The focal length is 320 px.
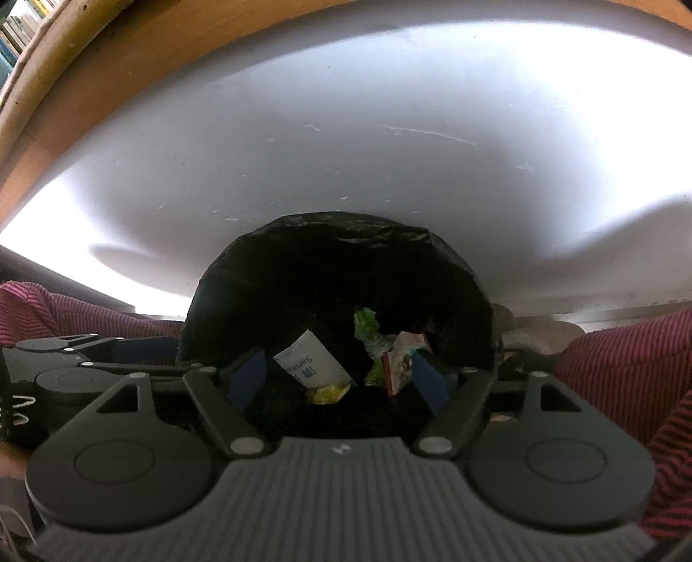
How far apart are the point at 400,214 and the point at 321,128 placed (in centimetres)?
10.7

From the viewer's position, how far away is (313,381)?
0.396 m

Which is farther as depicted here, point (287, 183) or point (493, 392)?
point (287, 183)

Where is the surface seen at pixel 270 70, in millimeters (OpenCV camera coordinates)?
(-36, -103, 135)

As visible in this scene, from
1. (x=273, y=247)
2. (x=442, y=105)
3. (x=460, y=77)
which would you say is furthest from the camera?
(x=273, y=247)

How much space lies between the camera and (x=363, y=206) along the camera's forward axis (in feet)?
0.821

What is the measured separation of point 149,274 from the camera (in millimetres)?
459

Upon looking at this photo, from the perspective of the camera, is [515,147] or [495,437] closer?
[495,437]

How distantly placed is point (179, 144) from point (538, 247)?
1.061 feet

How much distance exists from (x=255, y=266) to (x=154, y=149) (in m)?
0.148

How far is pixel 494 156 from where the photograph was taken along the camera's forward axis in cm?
18.0

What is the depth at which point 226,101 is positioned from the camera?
15.4 cm

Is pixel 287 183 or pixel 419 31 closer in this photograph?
pixel 419 31

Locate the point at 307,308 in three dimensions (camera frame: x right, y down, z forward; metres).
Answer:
(-0.040, 0.038, 0.376)

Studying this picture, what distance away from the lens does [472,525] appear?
0.034 meters

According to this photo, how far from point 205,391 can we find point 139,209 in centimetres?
27.1

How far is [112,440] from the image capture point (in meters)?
0.047

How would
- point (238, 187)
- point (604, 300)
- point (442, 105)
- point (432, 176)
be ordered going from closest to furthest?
point (442, 105) → point (432, 176) → point (238, 187) → point (604, 300)

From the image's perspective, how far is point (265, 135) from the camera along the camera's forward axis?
0.597 ft

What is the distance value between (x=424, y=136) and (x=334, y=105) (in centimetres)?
5.5

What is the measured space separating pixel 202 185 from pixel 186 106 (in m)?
0.085

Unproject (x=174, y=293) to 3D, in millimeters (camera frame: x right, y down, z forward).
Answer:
(-310, 32, 541)

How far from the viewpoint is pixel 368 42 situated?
118 mm
